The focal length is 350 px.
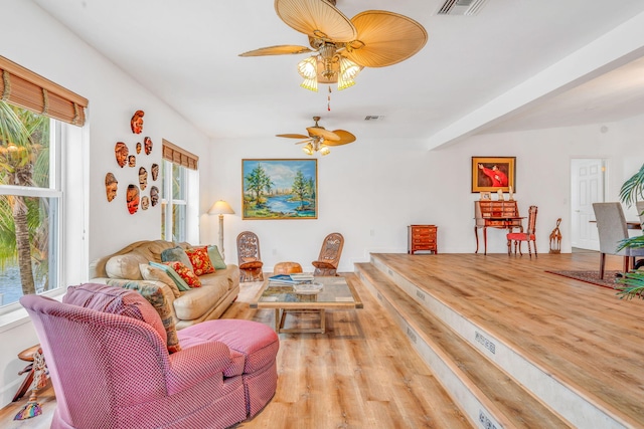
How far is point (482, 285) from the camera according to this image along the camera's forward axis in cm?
412

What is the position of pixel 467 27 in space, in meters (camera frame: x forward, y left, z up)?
(2.84, -1.18, 1.51)

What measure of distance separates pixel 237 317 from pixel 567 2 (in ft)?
13.7

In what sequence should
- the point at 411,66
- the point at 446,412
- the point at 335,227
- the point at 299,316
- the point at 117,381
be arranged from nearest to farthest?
the point at 117,381, the point at 446,412, the point at 411,66, the point at 299,316, the point at 335,227

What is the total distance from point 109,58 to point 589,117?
762 cm

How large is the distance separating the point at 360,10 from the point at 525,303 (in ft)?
9.71

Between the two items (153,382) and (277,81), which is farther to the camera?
(277,81)

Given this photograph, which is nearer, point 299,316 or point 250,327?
point 250,327

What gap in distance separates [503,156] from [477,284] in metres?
4.18

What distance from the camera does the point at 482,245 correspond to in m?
7.36

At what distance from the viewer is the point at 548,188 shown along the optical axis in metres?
7.30

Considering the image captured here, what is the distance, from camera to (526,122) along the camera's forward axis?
6477 millimetres

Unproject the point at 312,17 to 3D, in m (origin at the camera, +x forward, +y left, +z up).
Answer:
(1.71, 0.05, 0.96)

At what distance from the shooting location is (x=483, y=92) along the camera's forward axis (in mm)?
4438

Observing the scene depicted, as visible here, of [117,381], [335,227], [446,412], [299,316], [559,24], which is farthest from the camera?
[335,227]

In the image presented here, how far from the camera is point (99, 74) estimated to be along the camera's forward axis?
332cm

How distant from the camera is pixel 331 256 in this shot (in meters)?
6.80

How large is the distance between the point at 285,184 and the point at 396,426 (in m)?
5.50

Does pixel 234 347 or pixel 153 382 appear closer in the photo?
pixel 153 382

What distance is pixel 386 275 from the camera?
5684mm

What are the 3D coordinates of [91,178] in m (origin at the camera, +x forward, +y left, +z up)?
(3.18, 2.09, 0.33)

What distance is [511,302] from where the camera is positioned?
11.0 ft

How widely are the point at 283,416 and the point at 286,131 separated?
16.8 feet
